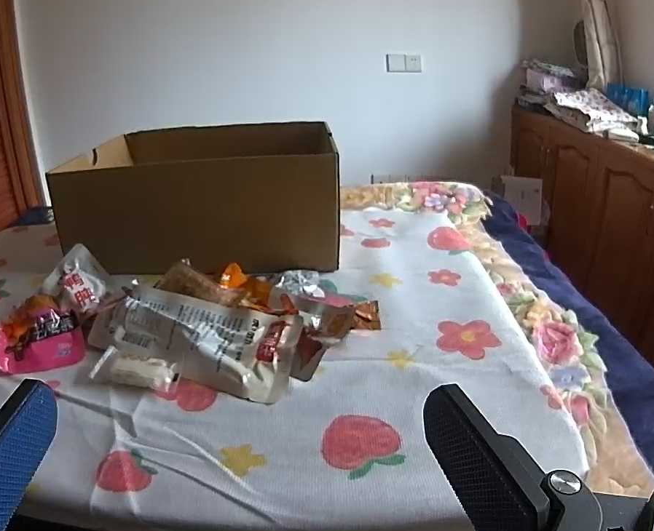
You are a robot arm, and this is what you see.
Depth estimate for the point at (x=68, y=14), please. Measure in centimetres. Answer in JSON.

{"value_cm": 173.8}

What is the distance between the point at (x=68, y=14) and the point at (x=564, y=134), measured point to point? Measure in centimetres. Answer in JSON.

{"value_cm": 240.6}

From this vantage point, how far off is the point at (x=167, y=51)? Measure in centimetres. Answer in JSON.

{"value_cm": 189.6}

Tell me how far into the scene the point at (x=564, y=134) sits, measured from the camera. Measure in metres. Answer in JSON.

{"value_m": 1.655}

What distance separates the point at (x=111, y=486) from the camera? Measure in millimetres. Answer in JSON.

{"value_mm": 211}

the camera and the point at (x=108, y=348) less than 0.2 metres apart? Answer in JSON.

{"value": false}

